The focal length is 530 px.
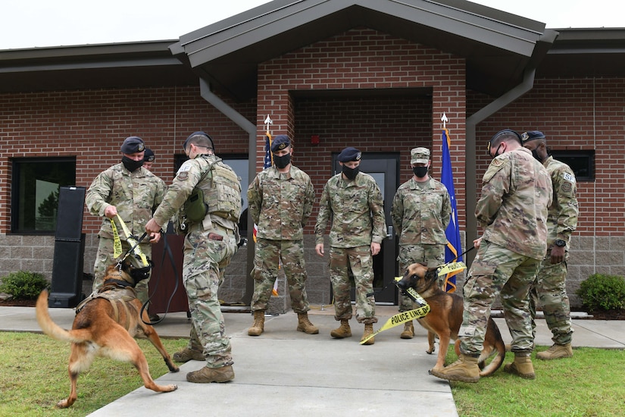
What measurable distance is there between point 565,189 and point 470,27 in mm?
2716

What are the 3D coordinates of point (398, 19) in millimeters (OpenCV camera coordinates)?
(1129, -2493, 7008)

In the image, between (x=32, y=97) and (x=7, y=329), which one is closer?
(x=7, y=329)

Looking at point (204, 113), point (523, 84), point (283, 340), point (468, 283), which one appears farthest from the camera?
point (204, 113)

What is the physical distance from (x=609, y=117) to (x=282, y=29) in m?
5.17

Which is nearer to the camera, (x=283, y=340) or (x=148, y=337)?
(x=148, y=337)

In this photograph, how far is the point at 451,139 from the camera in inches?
287

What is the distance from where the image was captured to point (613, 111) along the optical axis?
8.16 meters

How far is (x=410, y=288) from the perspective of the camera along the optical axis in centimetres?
452

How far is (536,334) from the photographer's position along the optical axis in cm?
604

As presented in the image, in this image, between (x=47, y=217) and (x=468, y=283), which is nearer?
(x=468, y=283)

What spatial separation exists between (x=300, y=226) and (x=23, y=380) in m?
3.13

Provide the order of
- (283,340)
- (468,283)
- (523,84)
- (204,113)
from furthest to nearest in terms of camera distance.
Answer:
(204,113), (523,84), (283,340), (468,283)

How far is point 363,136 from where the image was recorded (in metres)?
8.55

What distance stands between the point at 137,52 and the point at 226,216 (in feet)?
15.4

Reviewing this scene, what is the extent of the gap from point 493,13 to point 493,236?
3.82m

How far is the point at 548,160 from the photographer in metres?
5.19

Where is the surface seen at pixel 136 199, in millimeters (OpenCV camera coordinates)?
(-1969, -106, 5953)

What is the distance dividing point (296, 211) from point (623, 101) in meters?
5.61

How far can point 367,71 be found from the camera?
297 inches

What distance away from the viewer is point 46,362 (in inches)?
192

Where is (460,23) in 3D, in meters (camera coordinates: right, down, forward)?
(1.88, -2.34, 6.71)

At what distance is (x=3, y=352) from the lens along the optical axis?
5.13 meters
